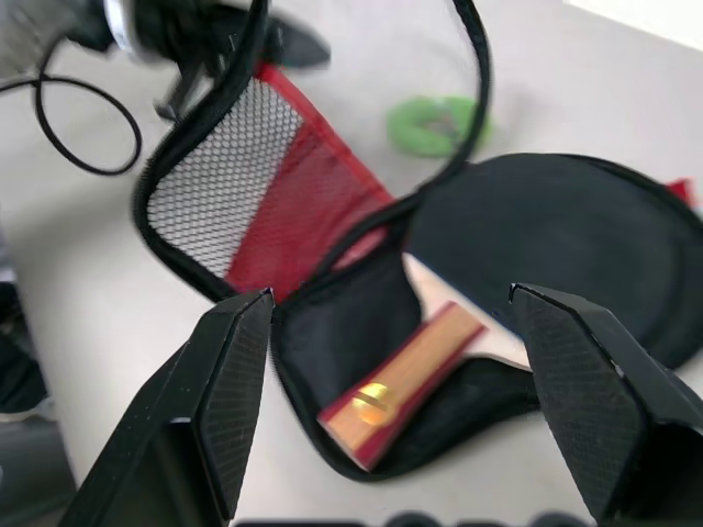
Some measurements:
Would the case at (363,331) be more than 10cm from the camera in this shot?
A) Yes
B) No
A)
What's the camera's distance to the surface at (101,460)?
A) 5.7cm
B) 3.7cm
A)
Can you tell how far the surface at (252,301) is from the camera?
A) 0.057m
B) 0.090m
B)
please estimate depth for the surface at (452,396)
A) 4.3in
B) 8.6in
B)
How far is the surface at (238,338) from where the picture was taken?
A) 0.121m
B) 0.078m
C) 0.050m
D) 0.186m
B)
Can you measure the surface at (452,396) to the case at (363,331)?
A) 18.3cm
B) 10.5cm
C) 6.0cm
C)
